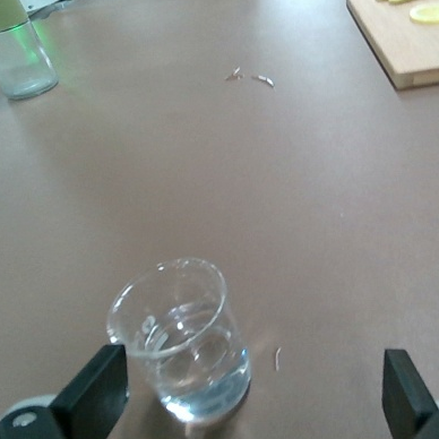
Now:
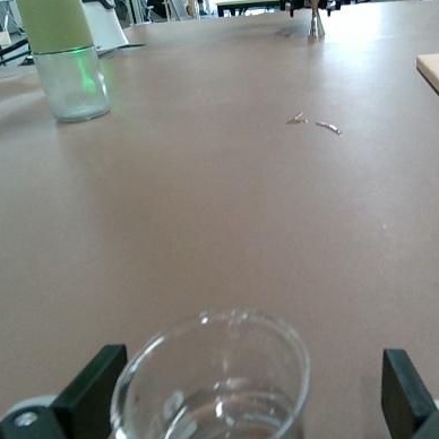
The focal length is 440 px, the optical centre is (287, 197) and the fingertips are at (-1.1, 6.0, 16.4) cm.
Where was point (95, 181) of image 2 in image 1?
[58, 159]
